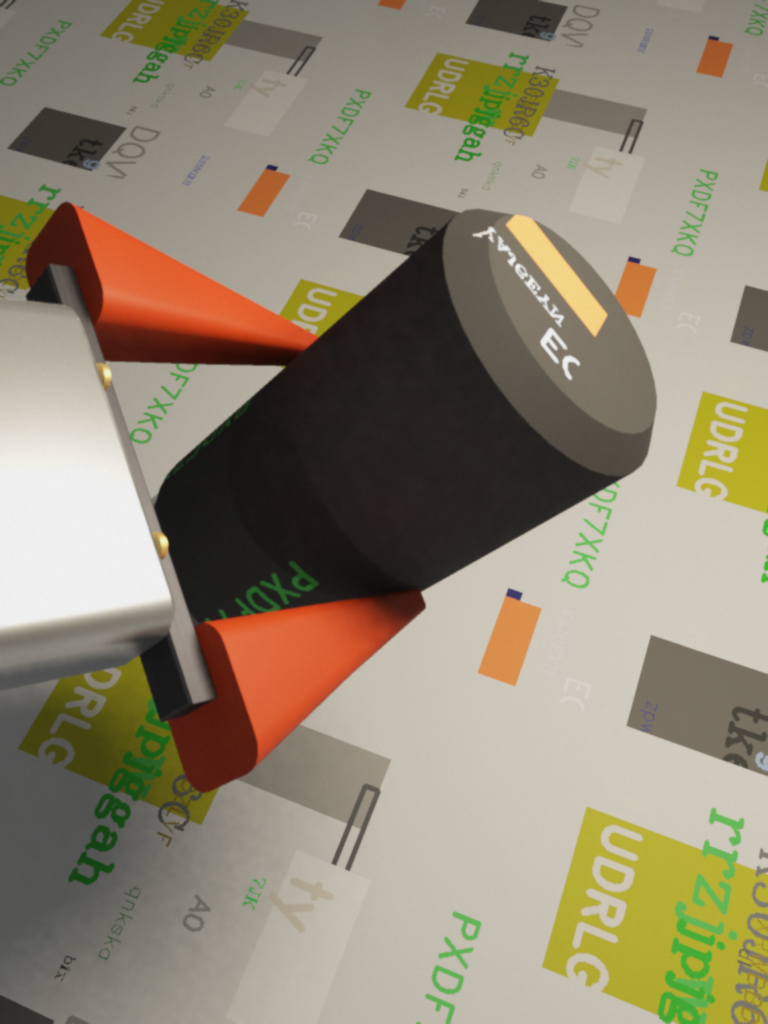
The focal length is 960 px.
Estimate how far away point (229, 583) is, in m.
0.222
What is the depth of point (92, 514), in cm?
15.6
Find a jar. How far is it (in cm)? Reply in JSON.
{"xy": [416, 429], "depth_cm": 18.0}
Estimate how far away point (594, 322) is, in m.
0.195
